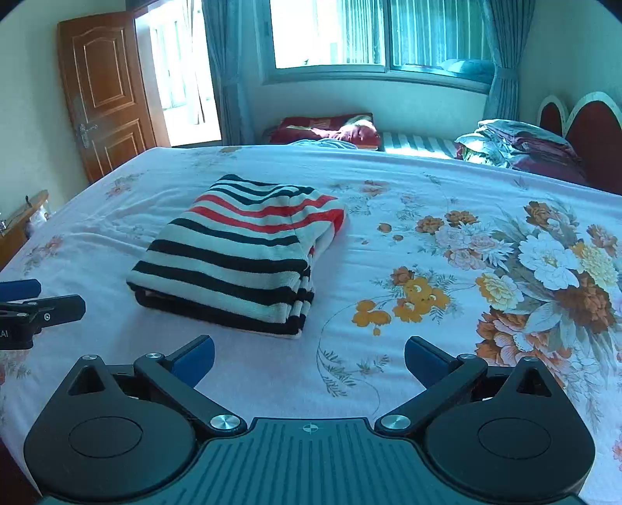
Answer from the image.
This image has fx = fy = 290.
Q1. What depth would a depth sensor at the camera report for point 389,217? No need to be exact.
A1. 45 cm.

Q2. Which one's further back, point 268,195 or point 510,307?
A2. Point 268,195.

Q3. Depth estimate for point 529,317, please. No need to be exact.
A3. 27 cm.

